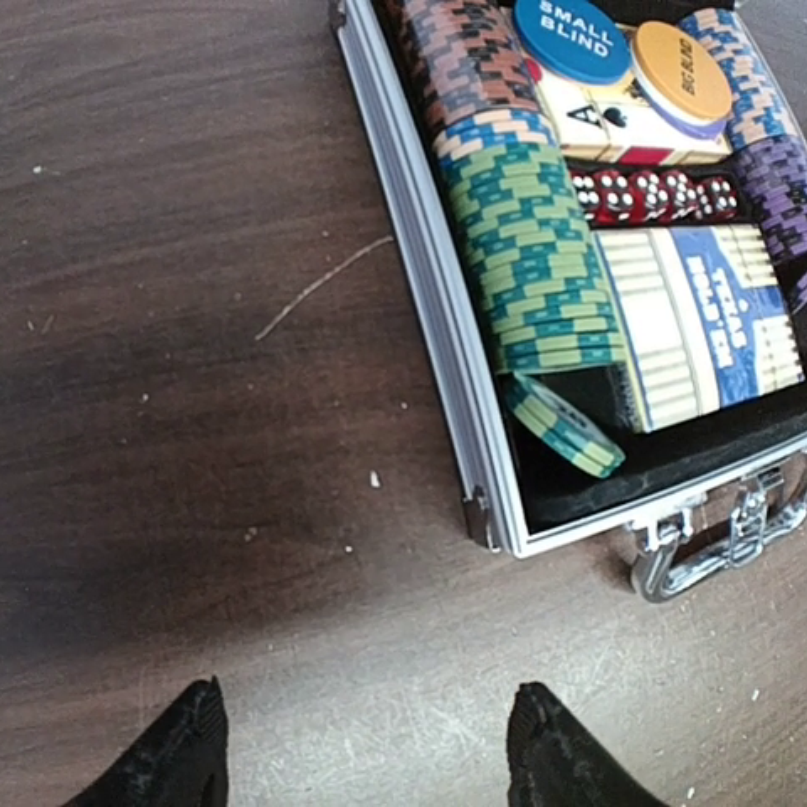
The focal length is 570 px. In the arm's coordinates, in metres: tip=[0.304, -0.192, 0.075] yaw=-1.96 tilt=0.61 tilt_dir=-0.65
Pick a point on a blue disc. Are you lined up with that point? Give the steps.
Blue disc: pixel (569, 34)
Where the gripper would land if lowered vertically: (324, 636)
Gap right in the image ≈ 0.080 m
Gap up in the image ≈ 0.200 m
Image right, in the arm's axes = (cos(yaw), sin(yaw)) = (cos(-1.96), sin(-1.96)) = (-0.379, -0.925)
Image up, in the arm's axes = (-sin(yaw), cos(yaw)) = (0.925, -0.379)
Move = gap right * image right + gap up * image up = 0.080 * (-0.379, -0.925) + 0.200 * (0.925, -0.379) = (0.155, -0.150) m
New position = tip + move = (0.304, -0.192) + (0.155, -0.150) = (0.459, -0.342) m
Distance to move = sqrt(0.155^2 + (-0.150)^2) = 0.216 m
Lined up (within 0.02 m)? 0.216 >= 0.02, so no
